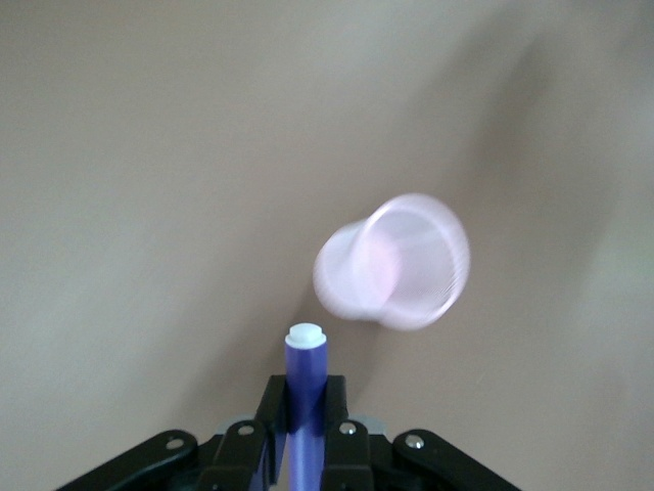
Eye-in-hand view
[INFO] point (612, 402) z-depth: 461 mm.
[INFO] point (244, 357) depth: 326 mm.
[INFO] Euclidean point (178, 319)–point (317, 453): 204 mm.
[INFO] point (26, 38) or the slim purple pen near (305, 393) in front: The slim purple pen near (305, 393).
